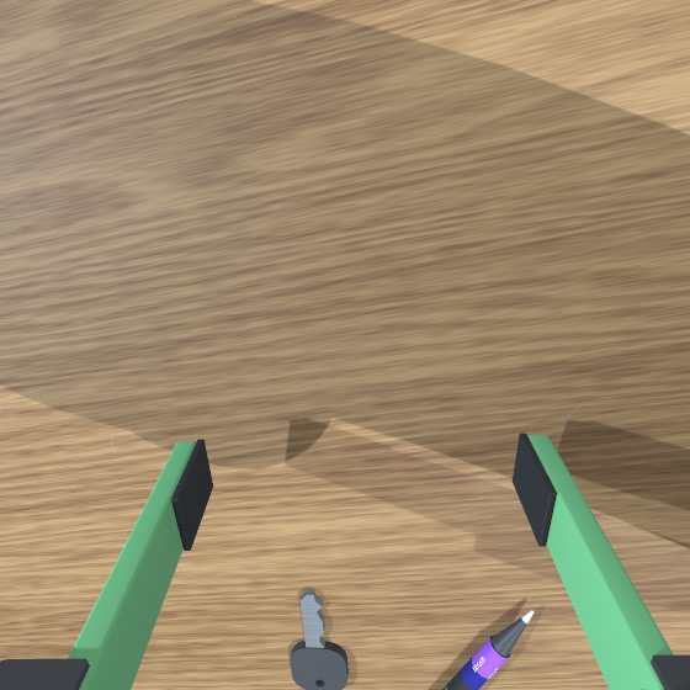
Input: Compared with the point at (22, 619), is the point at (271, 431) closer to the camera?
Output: yes
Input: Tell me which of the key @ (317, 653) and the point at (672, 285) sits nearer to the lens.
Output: point at (672, 285)
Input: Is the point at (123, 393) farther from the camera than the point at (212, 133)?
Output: yes
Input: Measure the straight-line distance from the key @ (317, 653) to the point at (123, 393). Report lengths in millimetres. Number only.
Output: 127
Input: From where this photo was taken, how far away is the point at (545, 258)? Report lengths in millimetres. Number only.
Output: 144
